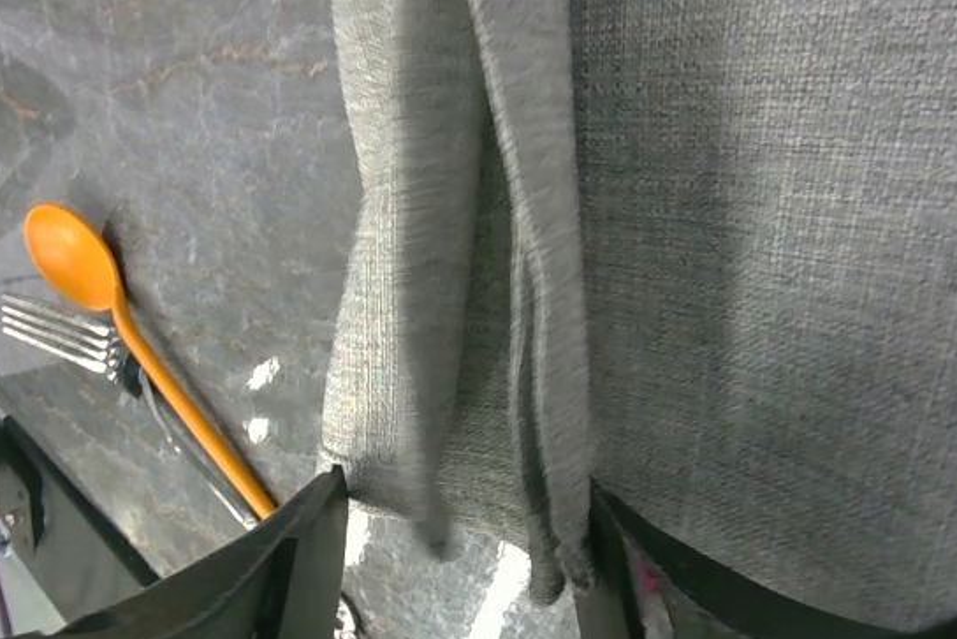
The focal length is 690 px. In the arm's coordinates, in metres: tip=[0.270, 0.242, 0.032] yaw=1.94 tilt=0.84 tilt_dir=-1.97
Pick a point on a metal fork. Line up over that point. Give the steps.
Metal fork: at (57, 337)
Spot straight below the gripper: (481, 475)
Gap right in the image: about -0.256 m
Gap up in the image: about -0.007 m (measured in the arm's xy plane; from this camera angle, the point appears above the landing spot)
Image right, in the arm's axes = (cos(yaw), sin(yaw)) = (cos(1.94), sin(1.94)) = (-0.361, 0.933)
Image up, in the arm's axes = (-sin(yaw), cos(yaw)) = (-0.933, -0.361)
Move = gap right * image right + gap up * image up = -0.256 * (-0.361, 0.933) + (-0.007) * (-0.933, -0.361) = (0.099, -0.236) m
Goal = tip + move = (0.270, 0.242) + (0.099, -0.236) = (0.369, 0.006) m
Length of the move = sqrt(0.099^2 + (-0.236)^2) = 0.256 m
Lined up before moving (within 0.02 m)? 0.256 >= 0.02, so no
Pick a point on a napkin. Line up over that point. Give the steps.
Napkin: at (752, 235)
Spot straight below the gripper: (481, 475)
Gap right in the image: about 0.049 m
Gap up in the image: about 0.055 m
Image right, in the arm's axes = (cos(yaw), sin(yaw)) = (cos(1.94), sin(1.94)) = (-0.361, 0.933)
Image up, in the arm's axes = (-sin(yaw), cos(yaw)) = (-0.933, -0.361)
Move = gap right * image right + gap up * image up = 0.049 * (-0.361, 0.933) + 0.055 * (-0.933, -0.361) = (-0.069, 0.026) m
Goal = tip + move = (0.270, 0.242) + (-0.069, 0.026) = (0.201, 0.268) m
Length of the move = sqrt((-0.069)^2 + 0.026^2) = 0.074 m
Lined up before moving (within 0.02 m)? 0.074 >= 0.02, so no
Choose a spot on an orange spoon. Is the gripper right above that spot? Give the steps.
Orange spoon: at (71, 261)
Spot straight below the gripper: (481, 475)
Gap right in the image: about -0.199 m
Gap up in the image: about 0.033 m
Image right, in the arm's axes = (cos(yaw), sin(yaw)) = (cos(1.94), sin(1.94)) = (-0.361, 0.933)
Image up, in the arm's axes = (-sin(yaw), cos(yaw)) = (-0.933, -0.361)
Move = gap right * image right + gap up * image up = -0.199 * (-0.361, 0.933) + 0.033 * (-0.933, -0.361) = (0.041, -0.198) m
Goal = tip + move = (0.270, 0.242) + (0.041, -0.198) = (0.311, 0.044) m
Length of the move = sqrt(0.041^2 + (-0.198)^2) = 0.202 m
Lined up (within 0.02 m)? 0.202 >= 0.02, so no
